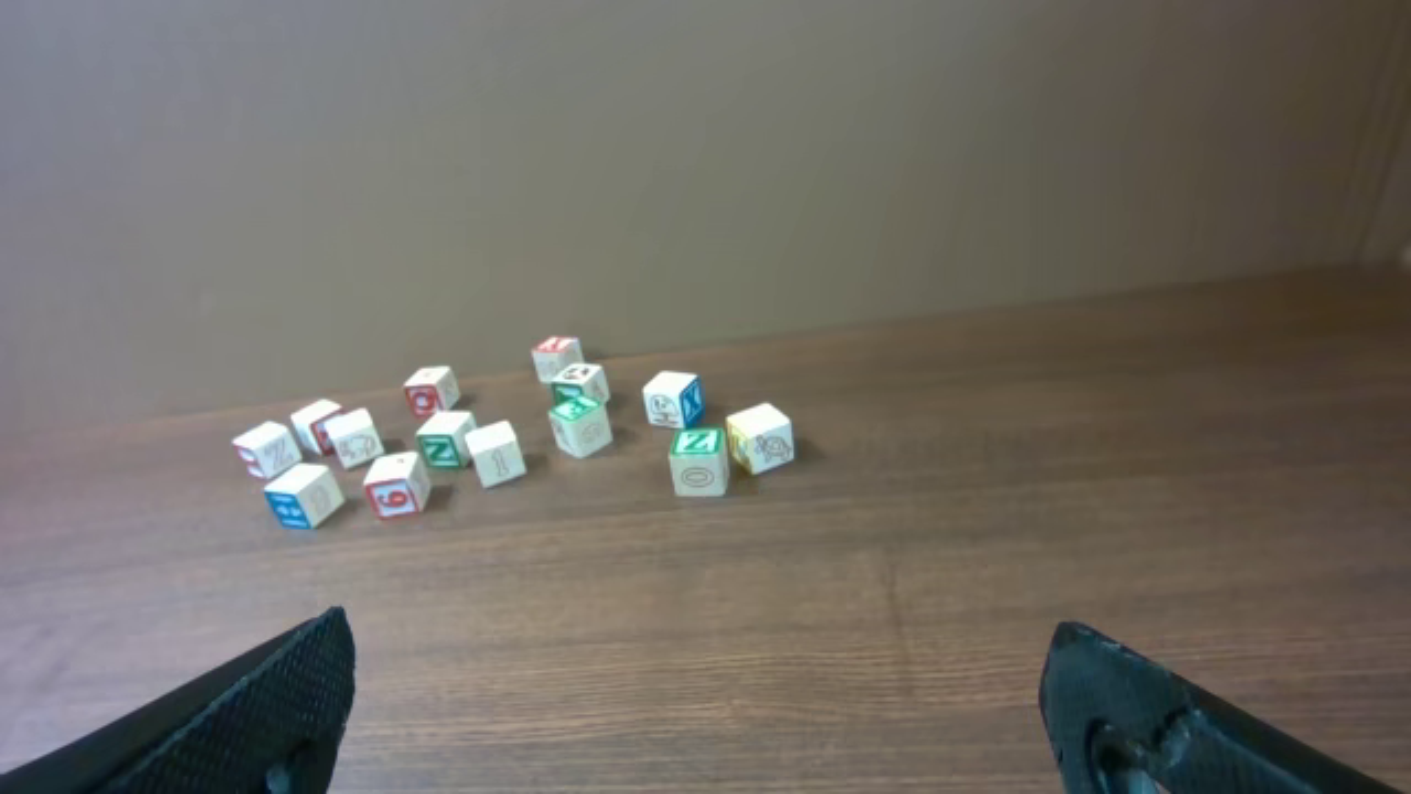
To get the baseball cube located at 267,448 to the horizontal middle of the wrist-camera image, which way does it need to be moved sideways? Answer in JSON. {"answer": "right"}
which way does the baseball cube located at 267,448 need to move to get to the green-faced cube located at 697,444? left or right? Answer in JSON. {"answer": "right"}
Hey, quick question: would the green-faced cube located at 697,444 be too wide for the gripper if the fingers open to 7 centimetres? Answer in JSON. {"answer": false}
